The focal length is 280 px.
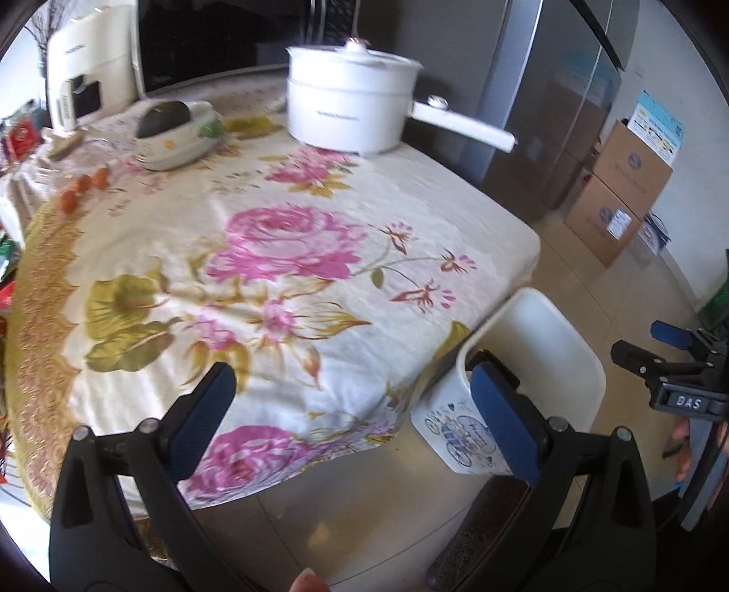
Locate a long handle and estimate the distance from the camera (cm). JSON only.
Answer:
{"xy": [464, 125], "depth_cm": 40.4}

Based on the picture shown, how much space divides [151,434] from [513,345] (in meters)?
0.514

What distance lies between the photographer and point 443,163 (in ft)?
1.960

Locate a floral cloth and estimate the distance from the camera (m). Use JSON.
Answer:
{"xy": [283, 255], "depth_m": 0.278}

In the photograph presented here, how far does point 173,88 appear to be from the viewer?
1.179ft

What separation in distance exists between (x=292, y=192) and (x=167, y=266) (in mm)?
184

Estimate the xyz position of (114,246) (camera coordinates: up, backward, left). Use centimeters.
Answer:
(5.2, -25.9, 30.3)

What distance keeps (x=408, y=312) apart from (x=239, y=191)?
0.271 meters

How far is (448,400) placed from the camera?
32.4 centimetres

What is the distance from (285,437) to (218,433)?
0.052 meters

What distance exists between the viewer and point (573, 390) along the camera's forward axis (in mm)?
330

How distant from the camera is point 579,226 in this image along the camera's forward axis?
94.9 centimetres

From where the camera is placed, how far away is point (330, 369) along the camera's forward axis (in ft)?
0.693

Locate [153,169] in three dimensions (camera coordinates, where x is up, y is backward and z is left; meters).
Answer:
(0.199, -0.352, 0.334)

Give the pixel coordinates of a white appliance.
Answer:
(87, 87)

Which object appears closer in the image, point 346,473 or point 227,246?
point 227,246

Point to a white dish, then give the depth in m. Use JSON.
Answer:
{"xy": [178, 132], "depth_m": 0.321}

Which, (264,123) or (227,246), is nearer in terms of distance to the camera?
(227,246)

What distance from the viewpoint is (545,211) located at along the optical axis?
934 millimetres

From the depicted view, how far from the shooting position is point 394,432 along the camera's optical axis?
0.316 metres

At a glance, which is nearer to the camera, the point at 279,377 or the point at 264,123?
the point at 279,377
